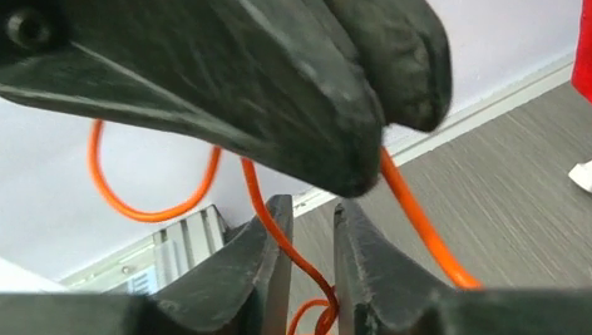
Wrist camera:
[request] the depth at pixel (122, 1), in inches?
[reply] 2.8 in
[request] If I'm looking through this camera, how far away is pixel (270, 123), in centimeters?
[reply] 6.2 cm
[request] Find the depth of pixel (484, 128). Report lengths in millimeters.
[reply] 655 mm
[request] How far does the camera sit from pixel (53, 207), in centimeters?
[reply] 67.2 cm
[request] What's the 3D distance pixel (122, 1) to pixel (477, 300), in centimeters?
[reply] 5.9 cm
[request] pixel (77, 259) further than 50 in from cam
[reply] no
